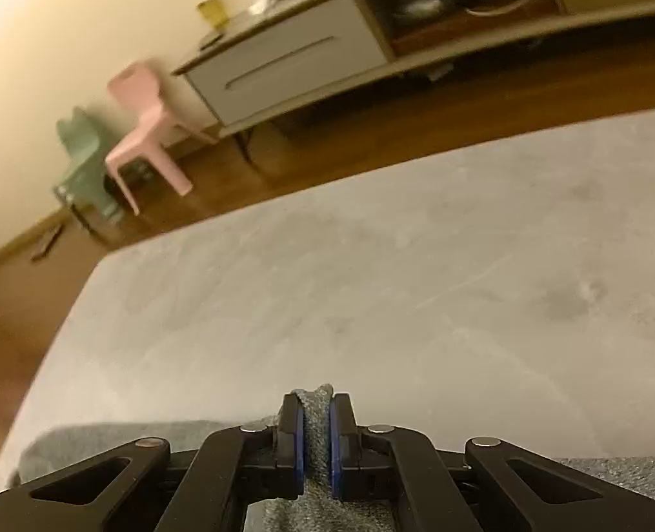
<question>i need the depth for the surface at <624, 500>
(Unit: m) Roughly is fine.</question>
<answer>0.06 metres</answer>
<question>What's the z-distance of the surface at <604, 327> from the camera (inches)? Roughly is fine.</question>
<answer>8 inches</answer>
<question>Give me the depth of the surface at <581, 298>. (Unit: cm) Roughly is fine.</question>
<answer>23 centimetres</answer>
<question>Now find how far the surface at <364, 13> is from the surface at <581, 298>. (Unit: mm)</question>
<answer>1156 millimetres</answer>
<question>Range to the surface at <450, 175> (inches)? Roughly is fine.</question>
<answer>14 inches</answer>
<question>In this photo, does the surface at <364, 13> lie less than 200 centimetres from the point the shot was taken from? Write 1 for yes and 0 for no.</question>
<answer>1</answer>
